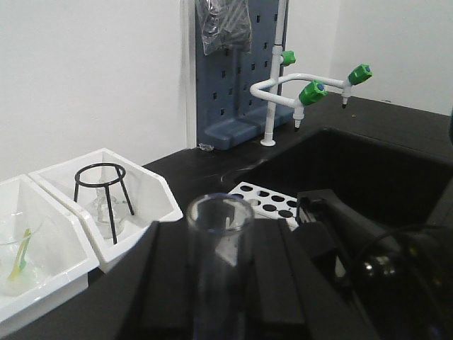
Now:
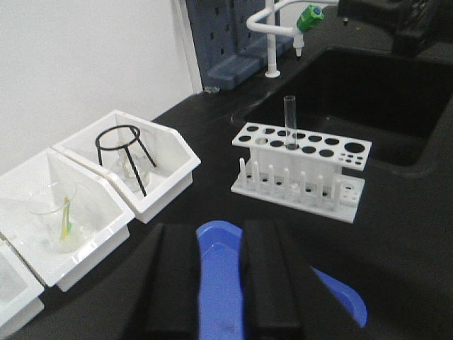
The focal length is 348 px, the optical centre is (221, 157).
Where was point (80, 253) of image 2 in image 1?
[25, 299]
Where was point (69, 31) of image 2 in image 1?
[75, 63]
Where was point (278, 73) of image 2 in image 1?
[273, 142]
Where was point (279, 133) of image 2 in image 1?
[273, 198]
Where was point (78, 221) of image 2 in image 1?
[34, 261]
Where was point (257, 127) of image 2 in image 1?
[251, 188]
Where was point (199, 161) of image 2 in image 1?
[181, 215]
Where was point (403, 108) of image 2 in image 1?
[392, 198]
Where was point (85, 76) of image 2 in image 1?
[80, 109]
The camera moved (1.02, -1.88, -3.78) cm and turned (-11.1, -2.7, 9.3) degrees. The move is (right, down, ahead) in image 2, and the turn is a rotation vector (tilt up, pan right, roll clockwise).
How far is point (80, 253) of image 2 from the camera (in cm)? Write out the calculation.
In image 1: (25, 299)
Lens distortion: small
Corrected for the turn = (25, 299) rotated by (11.1, 2.7, -9.3) degrees = (75, 249)
Parallax in x = 75 - 80 = -5 px, too small to triangulate
Depth: about 51.3 cm
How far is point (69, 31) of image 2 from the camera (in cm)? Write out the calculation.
In image 1: (75, 63)
Lens distortion: small
Corrected for the turn = (75, 63) rotated by (11.1, 2.7, -9.3) degrees = (65, 14)
Parallax in y = 14 - 31 = -17 px
Pixels from centre = 14 - 157 = -143 px
Depth = (focal length * move down - pixels from centre * move ahead) / parallax = (348 * (-1.88) - (-143) * (-3.78)) / (-17) = (-654.24 - 540.54) / (-17) = -1194.78 / (-17) = 70.3 cm
